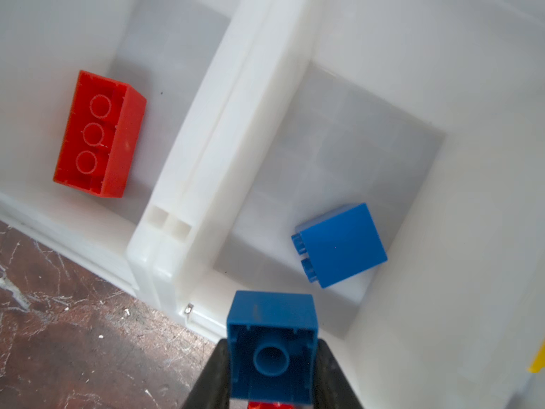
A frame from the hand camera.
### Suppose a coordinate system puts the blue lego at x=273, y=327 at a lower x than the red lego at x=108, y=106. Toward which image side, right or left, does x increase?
Left.

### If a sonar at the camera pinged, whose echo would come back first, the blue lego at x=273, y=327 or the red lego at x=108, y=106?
The blue lego.

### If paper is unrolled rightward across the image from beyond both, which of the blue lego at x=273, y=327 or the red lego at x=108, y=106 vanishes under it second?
The blue lego.

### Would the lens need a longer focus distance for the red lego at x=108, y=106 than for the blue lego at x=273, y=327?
Yes.

